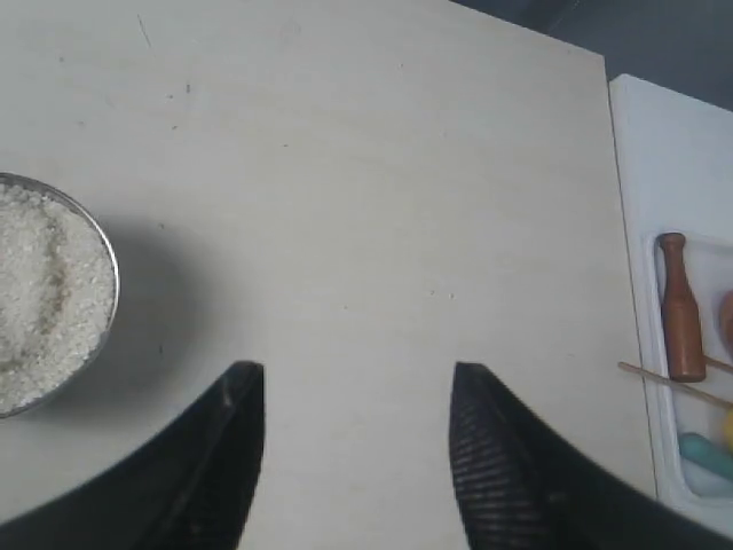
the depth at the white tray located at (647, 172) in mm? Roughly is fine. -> 612
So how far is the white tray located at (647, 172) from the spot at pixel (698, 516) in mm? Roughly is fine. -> 337
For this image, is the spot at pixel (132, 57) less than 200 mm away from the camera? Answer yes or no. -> No.
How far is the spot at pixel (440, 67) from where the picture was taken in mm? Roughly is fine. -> 558
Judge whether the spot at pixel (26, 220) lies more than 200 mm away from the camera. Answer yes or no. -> Yes.
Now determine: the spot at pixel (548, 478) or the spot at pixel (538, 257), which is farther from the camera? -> spot at pixel (538, 257)
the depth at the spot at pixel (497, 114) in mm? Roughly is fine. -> 569
